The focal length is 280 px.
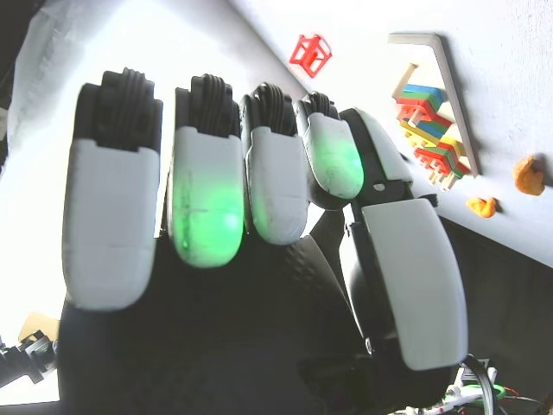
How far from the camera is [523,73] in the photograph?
0.213 m

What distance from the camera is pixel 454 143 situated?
0.347 metres

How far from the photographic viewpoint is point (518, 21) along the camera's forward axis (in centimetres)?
17.8

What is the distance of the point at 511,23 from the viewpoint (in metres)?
0.183

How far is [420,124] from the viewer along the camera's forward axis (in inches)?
12.58
